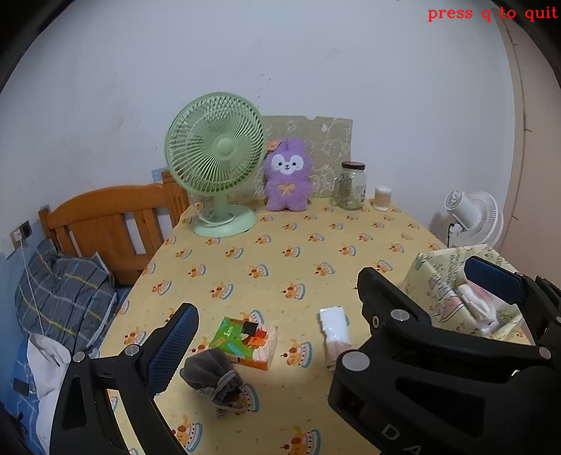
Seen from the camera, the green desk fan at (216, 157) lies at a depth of 36.6 centimeters.
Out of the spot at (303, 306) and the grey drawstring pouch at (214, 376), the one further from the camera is the spot at (303, 306).
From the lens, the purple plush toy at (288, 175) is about 57.7 centimeters away.
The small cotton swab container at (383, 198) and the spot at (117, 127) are 94.0 centimeters apart.
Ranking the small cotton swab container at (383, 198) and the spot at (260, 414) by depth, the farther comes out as the small cotton swab container at (383, 198).
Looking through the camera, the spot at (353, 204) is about 61.8 centimeters away.
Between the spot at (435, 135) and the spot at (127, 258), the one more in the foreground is the spot at (435, 135).
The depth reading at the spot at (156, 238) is 71.4 centimeters.
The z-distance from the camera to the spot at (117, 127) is 51.0 centimeters.
